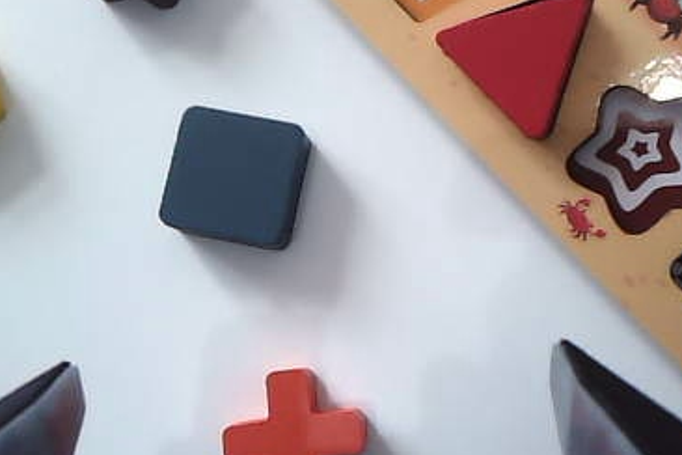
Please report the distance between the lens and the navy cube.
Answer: Close to 21.3 cm.
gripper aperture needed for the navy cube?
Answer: I'd say 3.3 cm.
